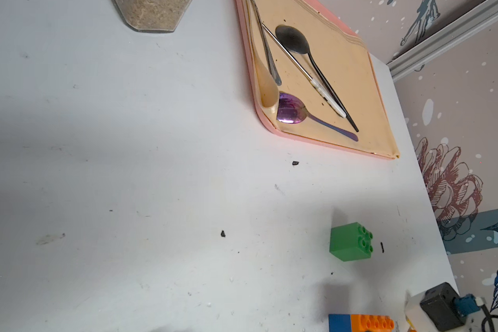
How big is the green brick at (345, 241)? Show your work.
True size ≈ 4.8 cm
Opposite edges: (330, 241), (370, 241)
Size in pixels = 370 - 330 = 40 px
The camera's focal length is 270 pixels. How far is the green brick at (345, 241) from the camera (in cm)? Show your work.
Distance = focal length × true size / size in pixels = 270 × 4.8 / 40 = 32.4 cm
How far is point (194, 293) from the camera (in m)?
0.202
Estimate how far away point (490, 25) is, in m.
0.633
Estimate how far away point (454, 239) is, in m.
0.704
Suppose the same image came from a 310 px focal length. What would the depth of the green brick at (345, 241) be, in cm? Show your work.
Distance = focal length × true size / size in pixels = 310 × 4.8 / 40 = 37.2 cm
